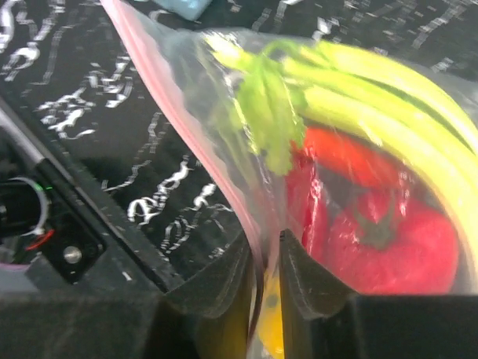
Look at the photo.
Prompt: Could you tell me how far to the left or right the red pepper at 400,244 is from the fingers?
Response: The left/right displacement of the red pepper at 400,244 relative to the tool tip is 10.3 centimeters to the right.

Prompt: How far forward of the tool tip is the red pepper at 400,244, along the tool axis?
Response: The gripper's remaining advance to be level with the red pepper at 400,244 is 5.3 centimeters.

